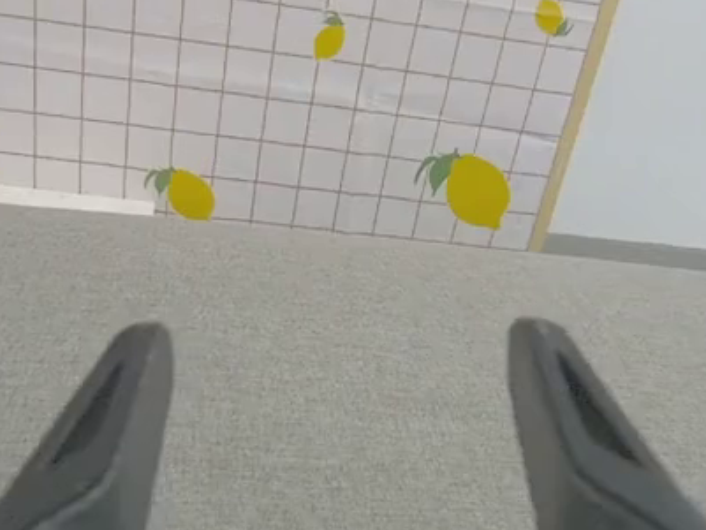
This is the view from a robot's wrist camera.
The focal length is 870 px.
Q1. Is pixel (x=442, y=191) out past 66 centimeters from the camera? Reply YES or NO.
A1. YES.

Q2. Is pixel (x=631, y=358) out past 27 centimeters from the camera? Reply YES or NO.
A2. YES.

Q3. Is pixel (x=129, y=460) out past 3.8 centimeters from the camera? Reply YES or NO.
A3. YES.

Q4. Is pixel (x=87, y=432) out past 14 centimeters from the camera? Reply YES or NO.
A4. NO.

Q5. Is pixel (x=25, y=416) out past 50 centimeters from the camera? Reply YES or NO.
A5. NO.

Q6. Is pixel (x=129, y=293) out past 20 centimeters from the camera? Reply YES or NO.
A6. YES.

